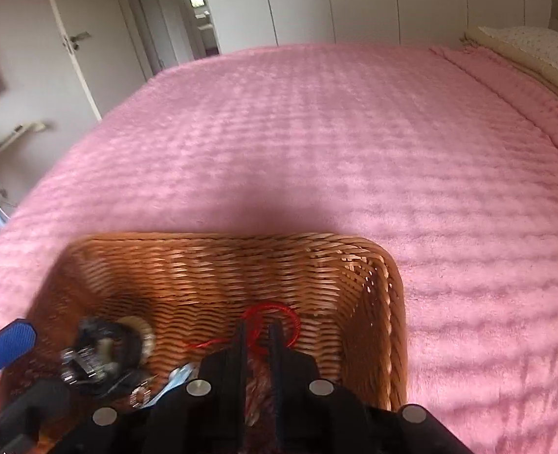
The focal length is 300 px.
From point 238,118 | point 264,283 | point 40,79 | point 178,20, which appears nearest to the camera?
point 264,283

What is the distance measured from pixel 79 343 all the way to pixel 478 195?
43.3cm

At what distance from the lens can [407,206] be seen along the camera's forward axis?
0.302 m

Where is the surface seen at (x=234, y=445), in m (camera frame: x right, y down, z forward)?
(-0.010, 0.052, 0.058)

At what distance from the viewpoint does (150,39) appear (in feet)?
9.543

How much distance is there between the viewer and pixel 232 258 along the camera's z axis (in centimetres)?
22.0

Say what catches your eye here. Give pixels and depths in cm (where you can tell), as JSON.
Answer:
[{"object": "dark wristwatch", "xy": [103, 355], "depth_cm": 18.3}, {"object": "pink bedspread", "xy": [357, 145], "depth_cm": 40.1}, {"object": "red cord bracelet", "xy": [289, 319]}, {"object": "wicker basket", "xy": [211, 262], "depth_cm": 22.6}]

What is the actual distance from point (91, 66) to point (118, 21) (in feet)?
2.087

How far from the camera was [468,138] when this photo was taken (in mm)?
402

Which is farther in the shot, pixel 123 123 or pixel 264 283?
pixel 123 123

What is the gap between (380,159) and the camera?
0.369 meters

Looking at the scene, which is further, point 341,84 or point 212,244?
point 341,84

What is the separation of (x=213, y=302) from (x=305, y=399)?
0.182 metres

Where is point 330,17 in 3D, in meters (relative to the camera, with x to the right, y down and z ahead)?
(0.326, -1.262, 1.473)

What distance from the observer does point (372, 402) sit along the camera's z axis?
13.0 centimetres

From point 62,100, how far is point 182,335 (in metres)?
2.103

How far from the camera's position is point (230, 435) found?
2.35 inches

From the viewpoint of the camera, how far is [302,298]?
22.2 cm
